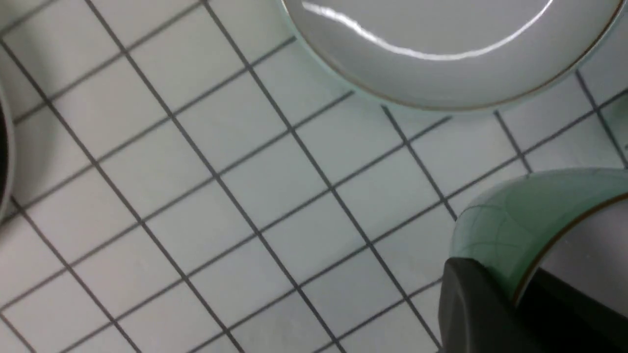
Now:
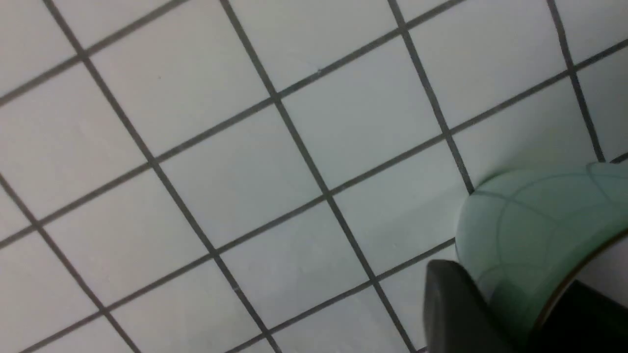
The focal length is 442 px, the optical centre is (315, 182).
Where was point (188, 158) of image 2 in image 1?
[207, 279]
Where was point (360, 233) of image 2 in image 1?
[323, 316]
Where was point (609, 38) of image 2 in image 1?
[466, 180]
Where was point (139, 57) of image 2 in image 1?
[174, 223]
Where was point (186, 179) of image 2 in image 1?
[206, 292]
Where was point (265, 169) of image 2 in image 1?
[255, 281]
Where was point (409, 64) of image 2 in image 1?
[339, 209]
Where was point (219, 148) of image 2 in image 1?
[225, 271]
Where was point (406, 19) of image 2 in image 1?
[333, 184]
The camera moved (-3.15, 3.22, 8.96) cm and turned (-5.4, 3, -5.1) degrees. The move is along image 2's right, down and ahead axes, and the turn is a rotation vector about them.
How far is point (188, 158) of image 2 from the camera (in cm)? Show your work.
Match in image 1: (207, 279)
Lens distortion: small
Without the rotation = (207, 279) rotated by (5.4, -3, 5.1) degrees = (178, 226)
Parallax in y = 226 - 158 = 68 px
Pixels from centre = 226 - 182 = 44 px
Depth = (focal length × move down - pixels from centre × move ahead) / parallax = (442 × 3.22 - 44 × 8.96) / 68 = (1423.24 - 394.24) / 68 = 1029 / 68 = 15.1 cm
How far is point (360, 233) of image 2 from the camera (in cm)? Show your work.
Match in image 1: (323, 316)
Lens distortion: small
Without the rotation = (323, 316) rotated by (5.4, -3, 5.1) degrees = (290, 271)
Parallax in x = 290 - 360 = -70 px
Pixels from centre = 290 - 315 = -25 px
Depth = (focal length × move right - pixels from centre × move ahead) / parallax = (442 × (-3.15) - (-25) × 8.96) / (-70) = (-1392.3 - (-224)) / (-70) = -1168.3 / (-70) = 16.7 cm
